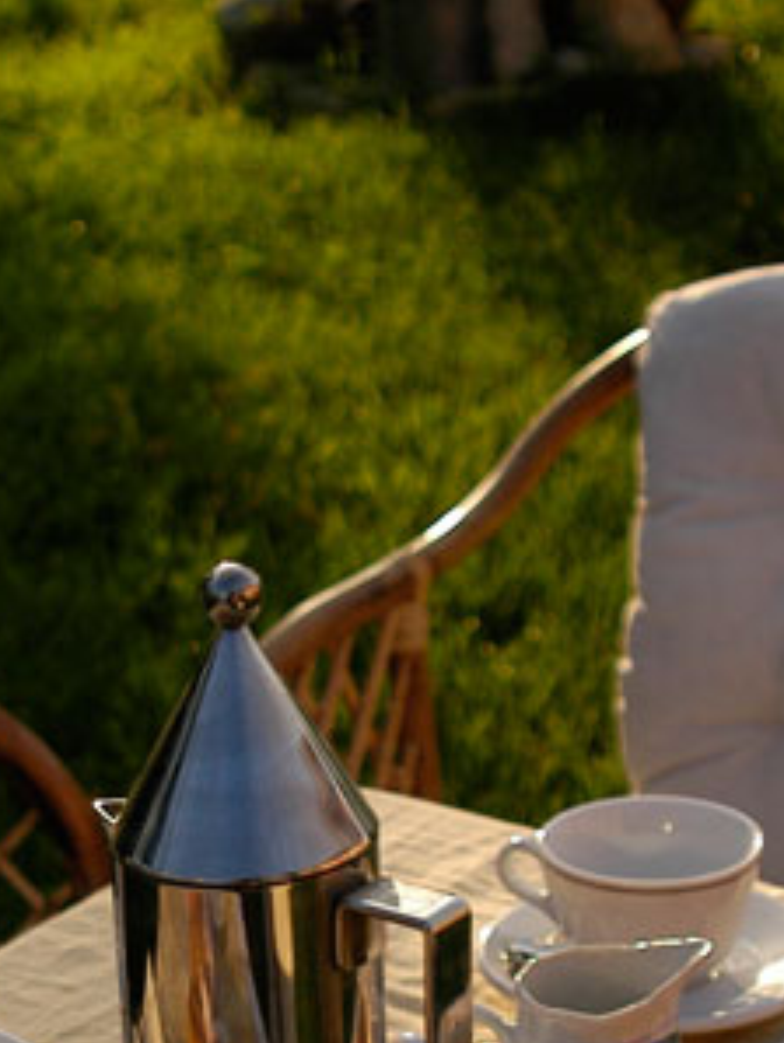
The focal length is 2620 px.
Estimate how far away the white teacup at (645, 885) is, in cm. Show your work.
Endpoints: (498, 860), (757, 880)
True span: about 15.8 cm
Span in pixels = sqrt((757 - 498)^2 + (880 - 860)^2) = 260 px
Distance = focal length * true span / span in pixels = 2620 * 15.8 / 260 = 159.2 cm
